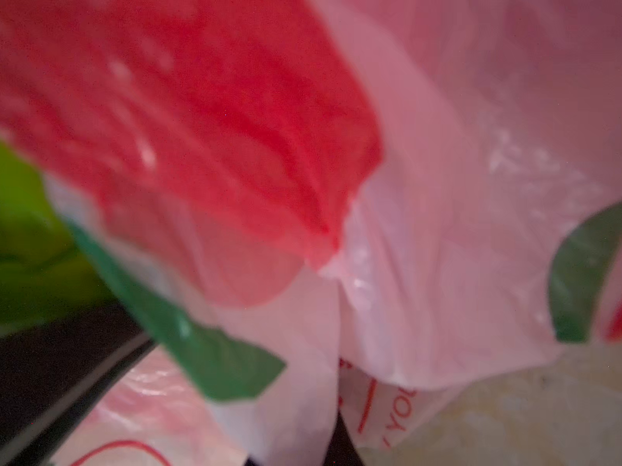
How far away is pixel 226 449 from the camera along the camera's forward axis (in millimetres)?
102

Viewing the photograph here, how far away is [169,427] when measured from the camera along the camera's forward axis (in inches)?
4.07

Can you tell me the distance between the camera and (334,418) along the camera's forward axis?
6.9 cm

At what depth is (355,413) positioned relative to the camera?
0.093 meters

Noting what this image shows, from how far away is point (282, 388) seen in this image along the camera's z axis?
78mm

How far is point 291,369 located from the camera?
0.274ft

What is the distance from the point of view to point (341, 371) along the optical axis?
0.301ft

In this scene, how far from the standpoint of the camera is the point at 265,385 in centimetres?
8.0
